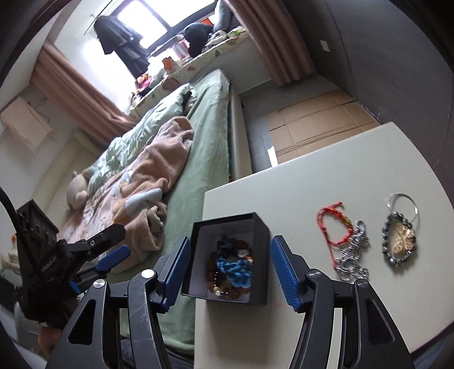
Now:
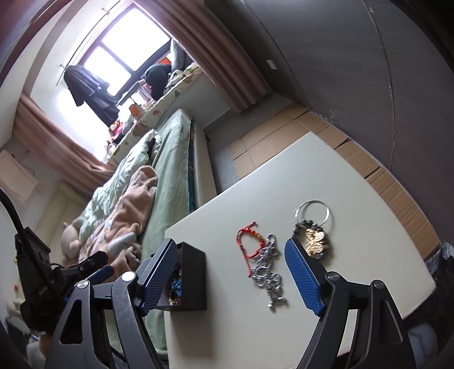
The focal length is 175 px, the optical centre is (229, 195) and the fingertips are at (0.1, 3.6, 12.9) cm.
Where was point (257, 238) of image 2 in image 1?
[344, 221]
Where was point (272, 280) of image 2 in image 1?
[360, 275]
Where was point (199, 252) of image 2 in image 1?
[264, 228]
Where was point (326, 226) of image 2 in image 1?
[414, 223]
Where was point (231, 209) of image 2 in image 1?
[305, 181]
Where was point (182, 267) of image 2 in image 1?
[249, 246]
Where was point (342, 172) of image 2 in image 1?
[425, 173]
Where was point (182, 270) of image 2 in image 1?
[249, 250]
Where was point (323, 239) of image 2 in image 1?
[413, 237]
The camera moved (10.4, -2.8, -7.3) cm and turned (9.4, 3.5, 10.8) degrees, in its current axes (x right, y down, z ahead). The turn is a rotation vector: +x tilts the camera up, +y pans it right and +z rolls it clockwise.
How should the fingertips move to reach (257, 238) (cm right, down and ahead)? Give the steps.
Match in image 1: (344, 221)
Lens distortion: too large to triangulate
Depth by eye ≈ 27.1 cm
Right of the camera = (x - centre x) × depth / focal length = (257 - 229) × 27.1 / 175 = 4.3 cm
Down from the camera = (y - centre y) × depth / focal length = (238 - 195) × 27.1 / 175 = 6.7 cm
From the fingertips = (right, down, depth) - fingertips = (4.3, 6.7, 27.1) - (0.1, 3.6, 12.9) = (4.2, 3.1, 14.2) cm
Would the fingertips close on that exact spot? no
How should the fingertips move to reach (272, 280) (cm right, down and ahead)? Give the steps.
Match in image 1: (360, 275)
Lens distortion: too large to triangulate
Depth by eye ≈ 21.8 cm
Right of the camera ≈ 6.0 cm
Down from the camera ≈ 11.7 cm
From the fingertips = (right, down, depth) - fingertips = (6.0, 11.7, 21.8) - (0.1, 3.6, 12.9) = (5.9, 8.1, 8.9) cm
Would the fingertips close on that exact spot? no
